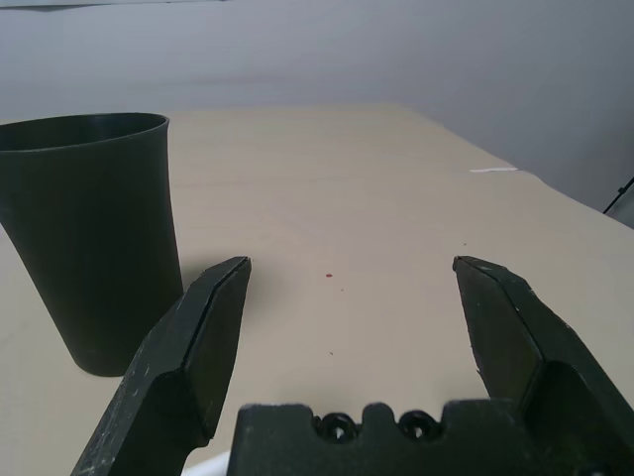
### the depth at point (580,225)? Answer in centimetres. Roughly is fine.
34 cm.

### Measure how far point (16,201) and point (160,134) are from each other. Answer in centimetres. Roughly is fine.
6 cm.

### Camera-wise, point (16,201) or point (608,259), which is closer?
Point (16,201).

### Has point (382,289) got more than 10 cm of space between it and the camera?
Yes.

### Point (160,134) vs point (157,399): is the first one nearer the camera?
No.

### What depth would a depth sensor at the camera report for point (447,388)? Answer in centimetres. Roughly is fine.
18 cm.

